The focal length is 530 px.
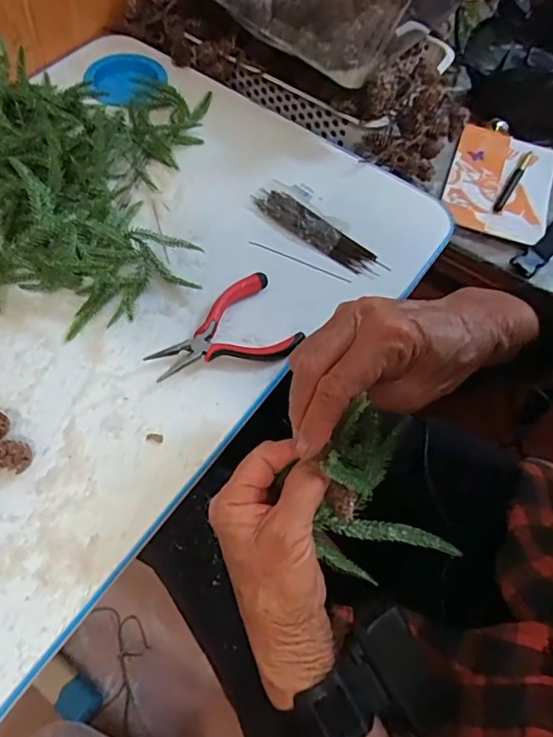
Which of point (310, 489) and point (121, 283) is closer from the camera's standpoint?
point (310, 489)

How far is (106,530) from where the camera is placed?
1.176 ft

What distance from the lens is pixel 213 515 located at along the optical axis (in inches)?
12.87

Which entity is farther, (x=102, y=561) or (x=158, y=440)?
(x=158, y=440)

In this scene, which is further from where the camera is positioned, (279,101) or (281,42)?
(279,101)

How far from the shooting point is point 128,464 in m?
0.38

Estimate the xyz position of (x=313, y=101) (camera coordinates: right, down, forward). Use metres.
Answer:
(0.037, -0.300, 0.590)

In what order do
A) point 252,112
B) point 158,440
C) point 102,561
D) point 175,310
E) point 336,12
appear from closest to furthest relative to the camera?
point 102,561 → point 158,440 → point 175,310 → point 336,12 → point 252,112

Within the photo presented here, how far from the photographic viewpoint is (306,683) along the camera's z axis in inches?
12.20

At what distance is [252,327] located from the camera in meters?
0.46

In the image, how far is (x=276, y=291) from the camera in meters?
0.47

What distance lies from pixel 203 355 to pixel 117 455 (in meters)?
0.10

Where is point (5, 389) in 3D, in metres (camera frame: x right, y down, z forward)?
(-0.215, 0.016, 0.390)

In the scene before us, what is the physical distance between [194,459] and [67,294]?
7.23 inches

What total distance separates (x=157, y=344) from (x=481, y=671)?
32.4cm

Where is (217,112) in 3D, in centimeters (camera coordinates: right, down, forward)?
(-6.9, -28.3, 56.9)

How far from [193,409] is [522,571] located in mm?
260

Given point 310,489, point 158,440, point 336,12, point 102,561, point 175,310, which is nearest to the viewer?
point 310,489

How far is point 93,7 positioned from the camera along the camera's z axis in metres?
0.62

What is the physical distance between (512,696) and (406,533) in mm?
108

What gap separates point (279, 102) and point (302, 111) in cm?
3.4

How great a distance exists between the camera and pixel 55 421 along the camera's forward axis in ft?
1.27

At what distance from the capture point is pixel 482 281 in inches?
26.65
